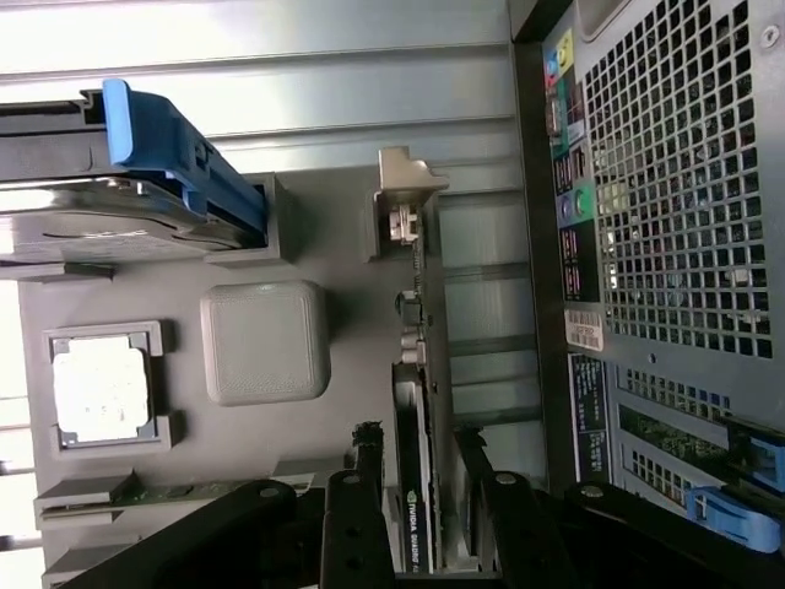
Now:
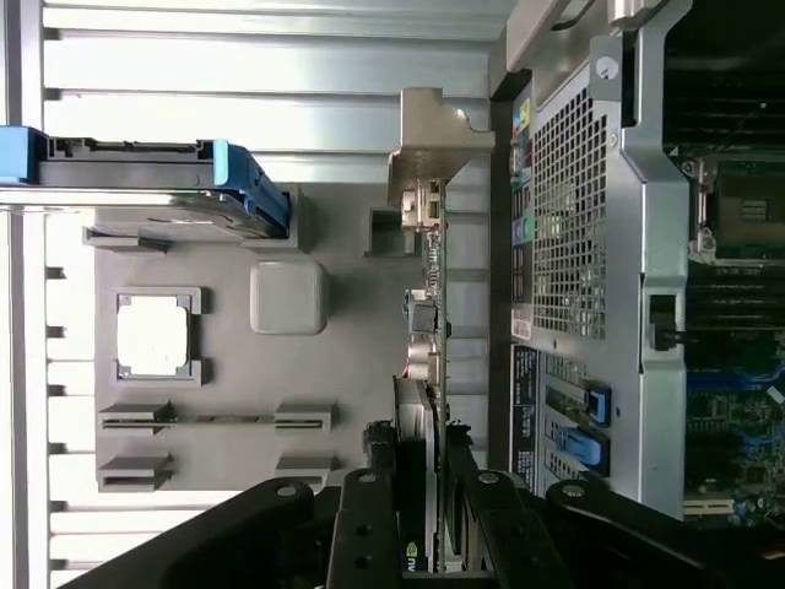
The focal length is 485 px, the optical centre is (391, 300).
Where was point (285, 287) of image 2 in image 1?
[259, 327]
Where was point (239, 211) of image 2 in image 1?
[178, 210]
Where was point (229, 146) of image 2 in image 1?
[132, 93]
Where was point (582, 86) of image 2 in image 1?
out of view
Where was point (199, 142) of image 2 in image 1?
[86, 96]
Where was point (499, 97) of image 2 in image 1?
[525, 37]
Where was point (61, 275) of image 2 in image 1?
out of view
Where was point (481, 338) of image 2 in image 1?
[527, 349]
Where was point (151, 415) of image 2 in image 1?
[107, 496]
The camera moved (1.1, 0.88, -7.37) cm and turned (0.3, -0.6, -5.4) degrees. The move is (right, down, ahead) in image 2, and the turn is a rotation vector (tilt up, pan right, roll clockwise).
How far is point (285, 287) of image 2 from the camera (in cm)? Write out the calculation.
In image 1: (259, 327)
Lens distortion: small
Corrected for the turn = (259, 327) rotated by (-0.3, 0.6, 5.4) degrees = (262, 317)
Parallax in y = 317 - 287 = 30 px
Pixels from centre = 317 - 300 = 17 px
Depth = (focal length × move down - pixels from centre × move ahead) / parallax = (485 × 0.88 - 17 × (-7.37)) / 30 = (426.8 - (-125.29)) / 30 = 552.09 / 30 = 18.4 cm
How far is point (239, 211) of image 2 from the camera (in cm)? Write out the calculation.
In image 1: (178, 210)
Lens distortion: small
Corrected for the turn = (178, 210) rotated by (-0.3, 0.6, 5.4) degrees = (193, 194)
Parallax in x = 193 - 239 = -46 px
Pixels from centre = 193 - 391 = -198 px
Depth = (focal length × move right - pixels from centre × move ahead) / parallax = (485 × 1.1 - (-198) × (-7.37)) / (-46) = (533.5 - 1459.26) / (-46) = -925.76 / (-46) = 20.1 cm
